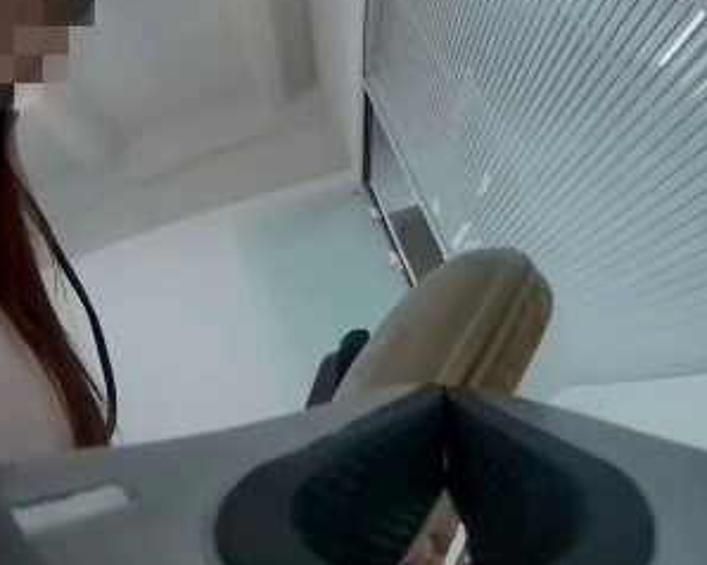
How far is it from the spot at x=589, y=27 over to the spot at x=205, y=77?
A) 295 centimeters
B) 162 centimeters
A

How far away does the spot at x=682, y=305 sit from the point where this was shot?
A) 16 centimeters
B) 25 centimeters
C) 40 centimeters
C

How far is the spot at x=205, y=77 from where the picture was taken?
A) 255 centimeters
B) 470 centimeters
A

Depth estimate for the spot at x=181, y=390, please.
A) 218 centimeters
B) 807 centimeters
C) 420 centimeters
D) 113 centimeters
A

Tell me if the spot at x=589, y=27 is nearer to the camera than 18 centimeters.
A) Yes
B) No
B

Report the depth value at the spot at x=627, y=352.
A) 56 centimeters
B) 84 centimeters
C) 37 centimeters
A

